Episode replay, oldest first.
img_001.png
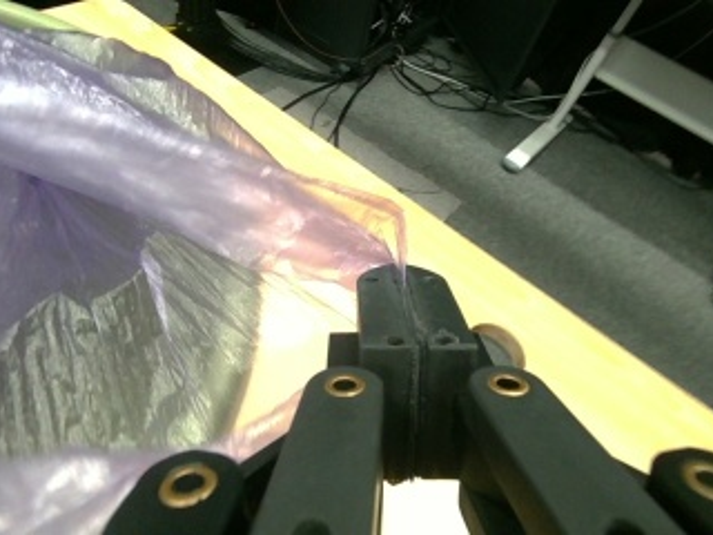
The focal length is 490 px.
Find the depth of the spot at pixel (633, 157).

182 centimetres

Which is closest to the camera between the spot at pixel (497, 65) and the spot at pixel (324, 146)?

The spot at pixel (324, 146)

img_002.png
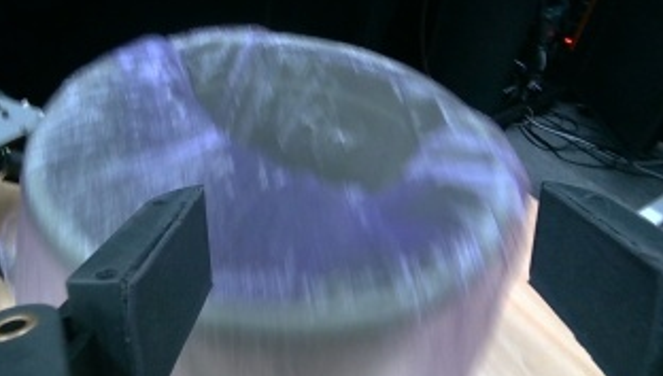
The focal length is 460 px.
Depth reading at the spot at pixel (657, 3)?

148 centimetres

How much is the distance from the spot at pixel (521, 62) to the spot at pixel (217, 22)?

115 centimetres

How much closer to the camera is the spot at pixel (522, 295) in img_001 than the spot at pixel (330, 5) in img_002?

116 centimetres

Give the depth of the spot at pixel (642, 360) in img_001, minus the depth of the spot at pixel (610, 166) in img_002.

-49 centimetres

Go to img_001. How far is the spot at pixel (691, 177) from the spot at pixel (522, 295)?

179 centimetres

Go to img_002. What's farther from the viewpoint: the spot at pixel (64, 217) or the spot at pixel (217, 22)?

The spot at pixel (217, 22)

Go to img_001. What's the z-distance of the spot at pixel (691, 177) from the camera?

177 centimetres

